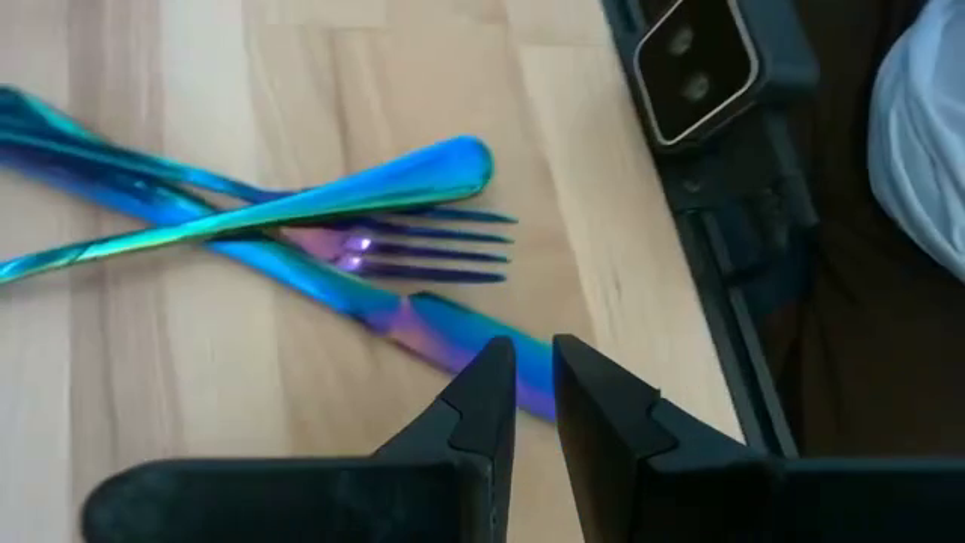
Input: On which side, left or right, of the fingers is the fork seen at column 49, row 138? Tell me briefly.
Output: Confirmed: left.
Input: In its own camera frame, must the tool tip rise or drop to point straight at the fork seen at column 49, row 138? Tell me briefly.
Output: In the picture, up.
